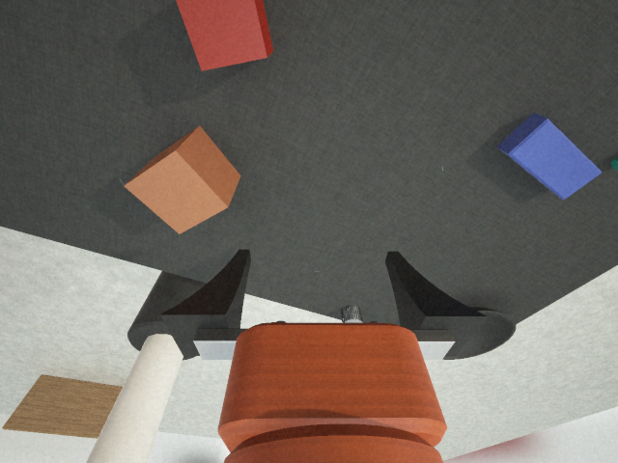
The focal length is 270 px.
Q: how far are the fingertips from the block at (548,156)? No need to be exact. 0.18 meters
Before grasping the cube at (186,181), should you move the gripper right? No
What is the depth gap between the gripper fingertips and the cube at (186,181), along the approach direction only? No need to be exact. 0.04 meters
Is the gripper currently to the right of the gear at (351,314), so that it must move left? No
Say how far the tool tip is from the block at (226,31). No need to be exact. 0.12 meters
